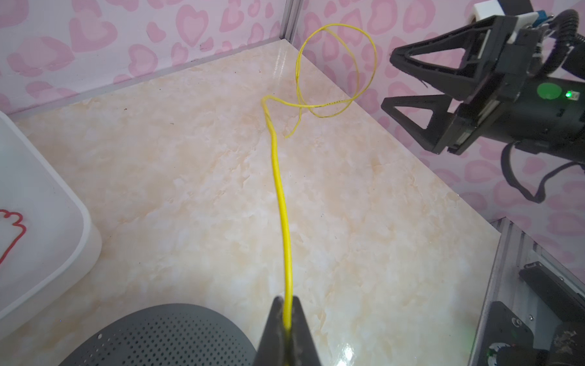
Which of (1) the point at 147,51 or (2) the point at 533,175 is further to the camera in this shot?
(2) the point at 533,175

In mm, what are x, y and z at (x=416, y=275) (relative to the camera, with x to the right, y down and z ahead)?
(214, 150, 386)

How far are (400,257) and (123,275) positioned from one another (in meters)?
0.421

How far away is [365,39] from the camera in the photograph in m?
0.550

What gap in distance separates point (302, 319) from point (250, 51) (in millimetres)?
607

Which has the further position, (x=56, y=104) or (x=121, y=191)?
(x=56, y=104)

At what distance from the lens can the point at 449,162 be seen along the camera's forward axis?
0.558m

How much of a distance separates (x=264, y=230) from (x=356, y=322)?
0.600 feet

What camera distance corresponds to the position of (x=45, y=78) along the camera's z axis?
333 millimetres

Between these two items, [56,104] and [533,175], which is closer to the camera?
[56,104]

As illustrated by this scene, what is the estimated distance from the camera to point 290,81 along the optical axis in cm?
54.1

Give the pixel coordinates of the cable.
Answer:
(282, 209)

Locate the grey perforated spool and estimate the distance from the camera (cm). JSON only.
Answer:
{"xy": [157, 340], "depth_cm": 19.3}

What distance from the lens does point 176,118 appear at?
0.393 metres

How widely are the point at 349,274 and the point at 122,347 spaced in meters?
0.291

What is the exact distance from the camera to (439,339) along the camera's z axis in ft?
1.130

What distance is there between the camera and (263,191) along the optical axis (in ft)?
1.230

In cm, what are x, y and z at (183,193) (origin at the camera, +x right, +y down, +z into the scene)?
(-17.0, 1.5, 33.2)

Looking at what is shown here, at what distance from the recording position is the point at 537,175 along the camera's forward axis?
18.35 inches
